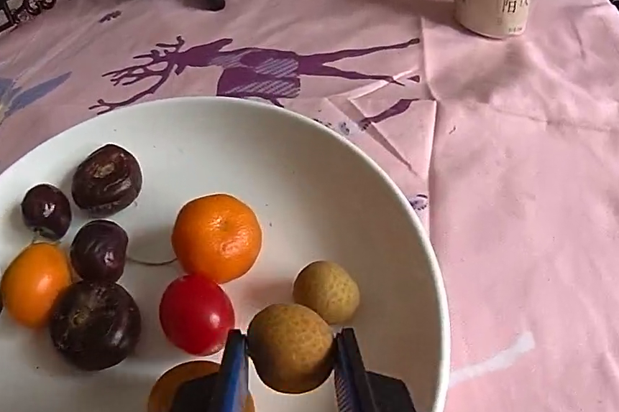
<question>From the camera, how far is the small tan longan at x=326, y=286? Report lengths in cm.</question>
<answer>~16.4 centimeters</answer>
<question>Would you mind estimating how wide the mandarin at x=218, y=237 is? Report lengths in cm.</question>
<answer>~3.7 centimeters</answer>
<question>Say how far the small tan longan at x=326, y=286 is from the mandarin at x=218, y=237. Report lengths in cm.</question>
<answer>~4.7 centimeters</answer>
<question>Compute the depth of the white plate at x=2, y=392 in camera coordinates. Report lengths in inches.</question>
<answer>~6.6 inches</answer>
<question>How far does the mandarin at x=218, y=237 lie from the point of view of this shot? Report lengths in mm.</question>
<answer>~174 millimeters</answer>
